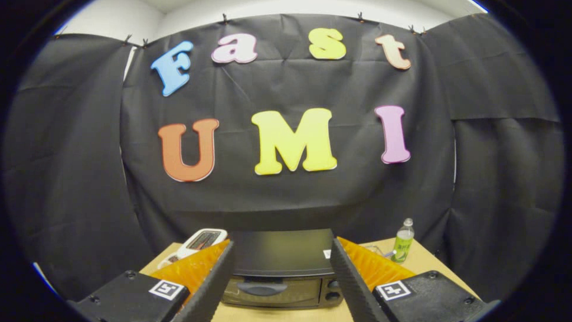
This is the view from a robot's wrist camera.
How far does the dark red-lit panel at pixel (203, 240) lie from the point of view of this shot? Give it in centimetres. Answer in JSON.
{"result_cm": 50.9}

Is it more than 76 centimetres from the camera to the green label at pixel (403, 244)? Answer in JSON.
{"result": false}

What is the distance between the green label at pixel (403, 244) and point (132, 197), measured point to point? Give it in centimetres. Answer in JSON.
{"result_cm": 115.8}

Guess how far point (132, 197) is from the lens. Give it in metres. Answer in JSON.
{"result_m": 0.729}

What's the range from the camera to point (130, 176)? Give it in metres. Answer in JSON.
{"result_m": 0.743}

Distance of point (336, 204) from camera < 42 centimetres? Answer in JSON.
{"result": false}

